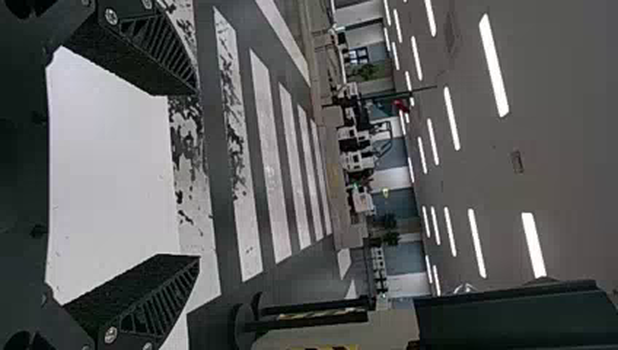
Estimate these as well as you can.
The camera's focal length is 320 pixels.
The camera sees pixel (232, 164) at a depth of two hundred fifty-three centimetres.
The camera sees pixel (576, 304) at a depth of one hundred twenty-two centimetres.
Between pixel (423, 257) and pixel (496, 305), the one closer to the camera is pixel (496, 305).
